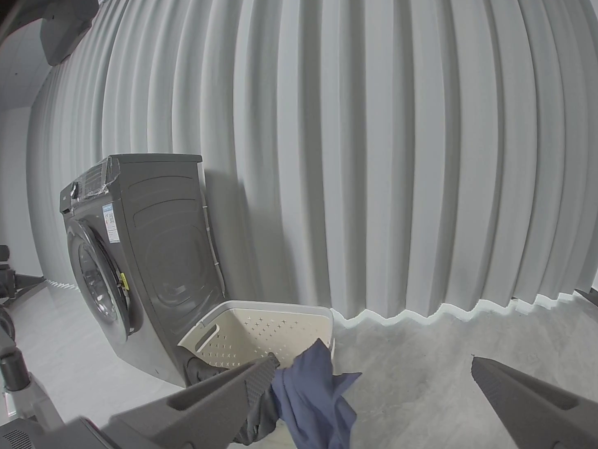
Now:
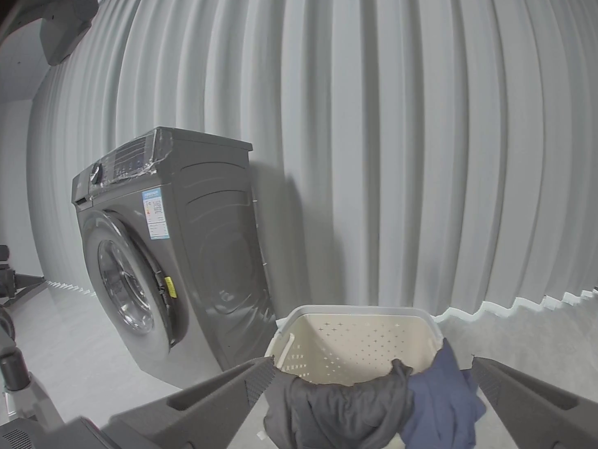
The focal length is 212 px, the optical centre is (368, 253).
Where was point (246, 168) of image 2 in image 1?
[194, 178]
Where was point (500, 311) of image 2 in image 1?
[461, 314]
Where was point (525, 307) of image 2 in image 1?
[489, 311]
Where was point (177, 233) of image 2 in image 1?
[126, 239]
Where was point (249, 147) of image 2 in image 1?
[198, 159]
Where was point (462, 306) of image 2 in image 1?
[416, 308]
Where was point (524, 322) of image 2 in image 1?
[484, 327]
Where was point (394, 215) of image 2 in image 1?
[336, 216]
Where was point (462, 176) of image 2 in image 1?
[405, 174]
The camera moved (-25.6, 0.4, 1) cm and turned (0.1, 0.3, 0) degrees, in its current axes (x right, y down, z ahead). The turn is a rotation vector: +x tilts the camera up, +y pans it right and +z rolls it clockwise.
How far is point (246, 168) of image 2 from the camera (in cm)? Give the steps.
Same point in image 1: (194, 178)
Lens distortion: too large to triangulate
Depth by eye ~ 64.8 cm
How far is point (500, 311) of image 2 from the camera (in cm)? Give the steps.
Same point in image 1: (461, 314)
Lens distortion: too large to triangulate
Depth by eye ~ 105.9 cm
